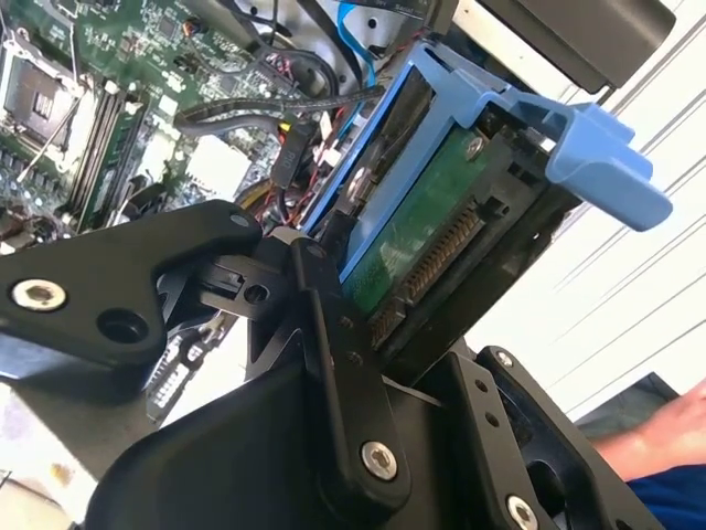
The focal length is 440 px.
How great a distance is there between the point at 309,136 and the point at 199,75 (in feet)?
0.365

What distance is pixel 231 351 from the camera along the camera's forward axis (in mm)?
284

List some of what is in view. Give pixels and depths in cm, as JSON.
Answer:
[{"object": "disk", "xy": [437, 220], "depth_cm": 10.8}]

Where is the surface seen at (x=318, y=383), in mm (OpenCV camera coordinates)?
(-6, 22, 81)

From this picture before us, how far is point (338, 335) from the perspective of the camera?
9.3cm

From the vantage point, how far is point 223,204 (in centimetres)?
11.9

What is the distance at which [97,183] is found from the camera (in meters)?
0.375

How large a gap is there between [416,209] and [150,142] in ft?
1.084

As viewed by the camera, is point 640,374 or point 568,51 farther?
point 640,374

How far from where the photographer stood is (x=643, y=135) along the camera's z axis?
0.328 metres

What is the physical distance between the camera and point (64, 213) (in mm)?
408

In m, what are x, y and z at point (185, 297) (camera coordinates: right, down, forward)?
(-0.041, 0.009, 0.107)

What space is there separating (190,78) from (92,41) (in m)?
0.084

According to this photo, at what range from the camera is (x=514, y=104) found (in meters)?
0.102

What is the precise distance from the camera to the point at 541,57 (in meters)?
0.169

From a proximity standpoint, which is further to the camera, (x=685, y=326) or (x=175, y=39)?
(x=685, y=326)

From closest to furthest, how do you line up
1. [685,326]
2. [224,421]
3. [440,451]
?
[224,421] → [440,451] → [685,326]

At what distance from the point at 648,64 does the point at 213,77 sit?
320 millimetres
